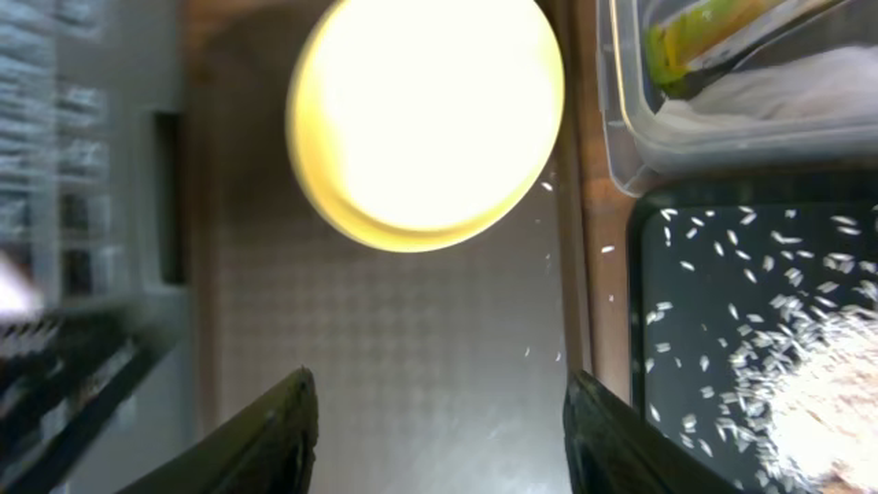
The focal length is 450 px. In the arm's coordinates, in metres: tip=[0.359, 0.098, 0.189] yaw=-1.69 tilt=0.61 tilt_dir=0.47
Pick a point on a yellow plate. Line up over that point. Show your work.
Yellow plate: at (425, 100)
Where the gripper would land: (547, 325)
Offset right in the picture ≈ -0.077 m
Offset up in the picture ≈ 0.145 m
Picture right, in the arm's axes = (cos(yaw), sin(yaw)) = (cos(-1.69), sin(-1.69)) = (-0.119, -0.993)
Picture up, in the arm's axes = (-sin(yaw), cos(yaw)) = (0.993, -0.119)
Move = offset right * picture right + offset up * picture up = -0.077 * (-0.119, -0.993) + 0.145 * (0.993, -0.119) = (0.153, 0.059) m
Target = tip + move = (0.359, 0.098) + (0.153, 0.059) = (0.512, 0.157) m
Length of the move = sqrt(0.153^2 + 0.059^2) = 0.164 m
Lined up already (within 0.02 m)? 0.164 >= 0.02, so no
